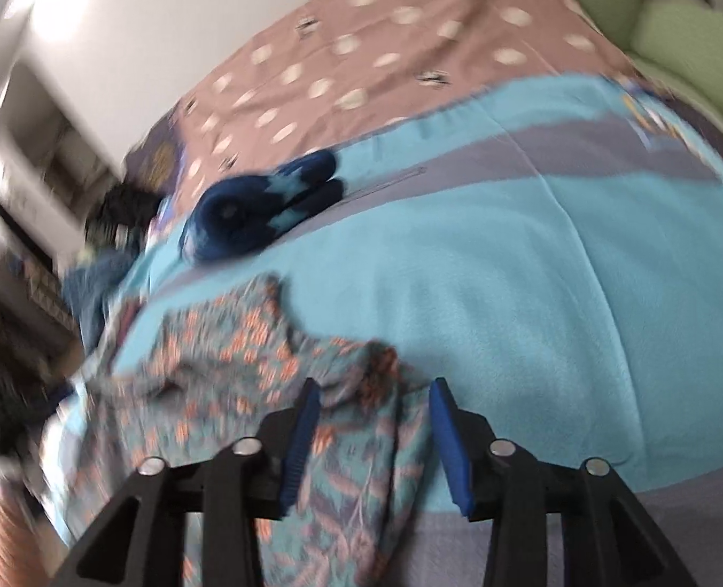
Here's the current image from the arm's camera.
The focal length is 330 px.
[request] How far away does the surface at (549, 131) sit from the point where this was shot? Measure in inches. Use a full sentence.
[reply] Measured from the camera, the surface at (549, 131) is 12.5 in away.
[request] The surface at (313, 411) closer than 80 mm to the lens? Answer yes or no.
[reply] no
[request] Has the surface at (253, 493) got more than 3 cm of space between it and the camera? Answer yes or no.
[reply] yes
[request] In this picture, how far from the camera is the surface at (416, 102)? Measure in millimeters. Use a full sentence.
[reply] The surface at (416, 102) has a depth from the camera of 623 mm.
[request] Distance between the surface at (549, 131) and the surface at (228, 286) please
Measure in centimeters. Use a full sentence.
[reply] The actual distance between the surface at (549, 131) and the surface at (228, 286) is close to 42.4 cm.
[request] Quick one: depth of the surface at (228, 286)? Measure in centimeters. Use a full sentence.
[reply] The distance between the lens and the surface at (228, 286) is 34.8 cm.
